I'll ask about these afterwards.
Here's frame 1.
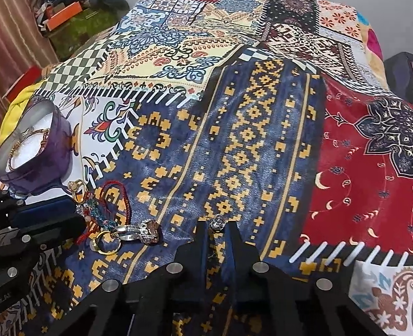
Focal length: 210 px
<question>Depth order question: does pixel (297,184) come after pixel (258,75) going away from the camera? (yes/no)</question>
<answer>No</answer>
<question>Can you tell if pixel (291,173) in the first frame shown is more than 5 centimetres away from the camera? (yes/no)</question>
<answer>Yes</answer>
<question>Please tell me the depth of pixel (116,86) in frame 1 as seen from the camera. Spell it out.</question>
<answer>Eighteen centimetres</answer>
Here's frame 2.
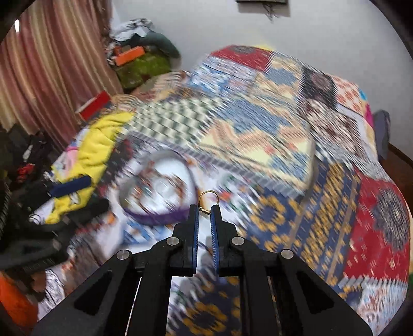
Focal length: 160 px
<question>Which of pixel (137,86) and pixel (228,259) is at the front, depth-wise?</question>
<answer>Pixel (228,259)</answer>
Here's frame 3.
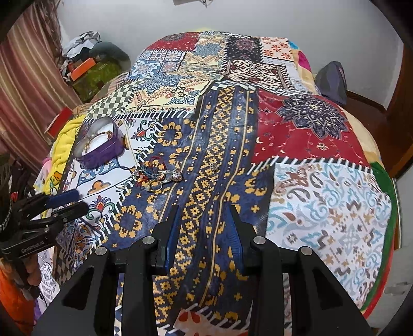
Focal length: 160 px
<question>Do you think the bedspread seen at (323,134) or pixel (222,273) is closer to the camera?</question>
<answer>Pixel (222,273)</answer>
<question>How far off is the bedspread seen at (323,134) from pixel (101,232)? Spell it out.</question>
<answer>Thirty centimetres</answer>
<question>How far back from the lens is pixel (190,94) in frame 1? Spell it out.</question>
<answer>Fifteen centimetres</answer>
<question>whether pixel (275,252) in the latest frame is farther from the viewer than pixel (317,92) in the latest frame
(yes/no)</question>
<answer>No</answer>
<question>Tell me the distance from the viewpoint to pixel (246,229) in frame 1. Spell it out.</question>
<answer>Twelve centimetres</answer>
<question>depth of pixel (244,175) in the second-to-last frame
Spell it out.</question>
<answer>Nineteen centimetres</answer>
